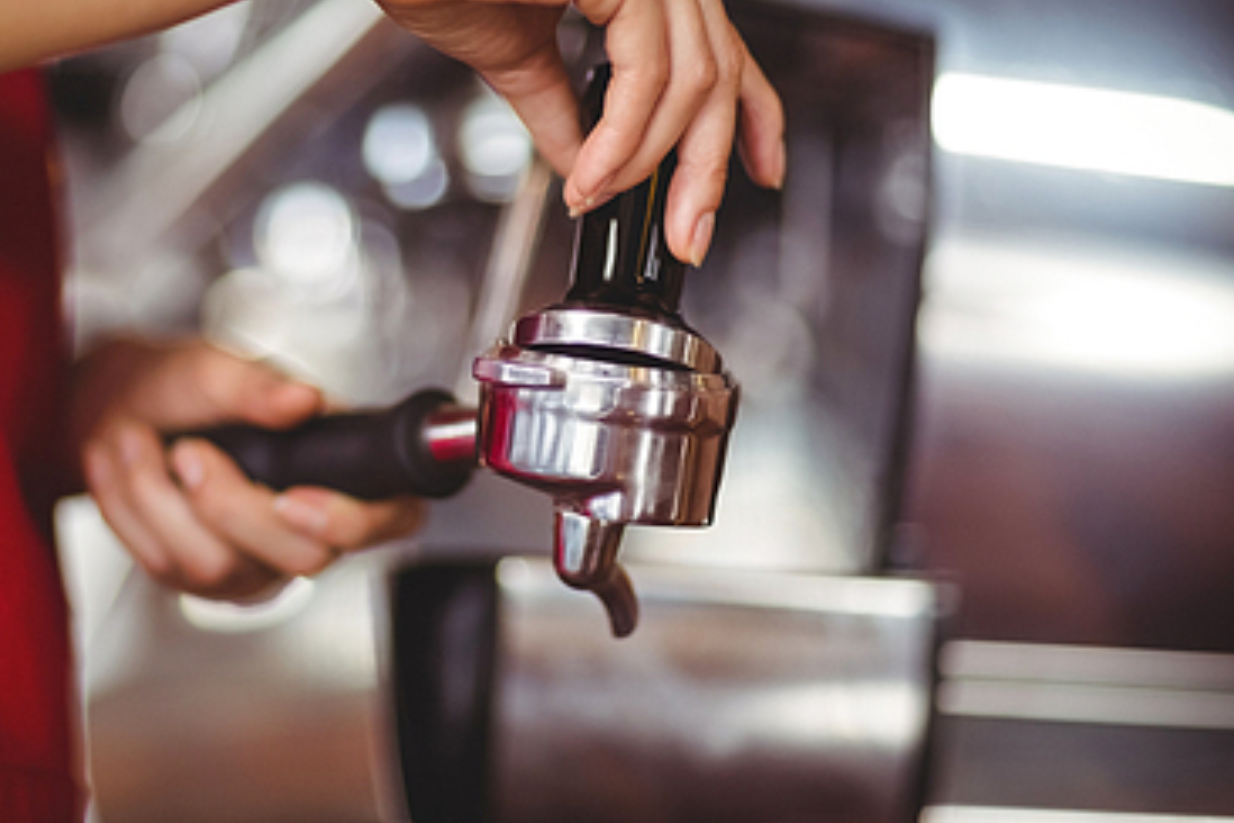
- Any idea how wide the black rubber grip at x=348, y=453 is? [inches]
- around 1.0 in
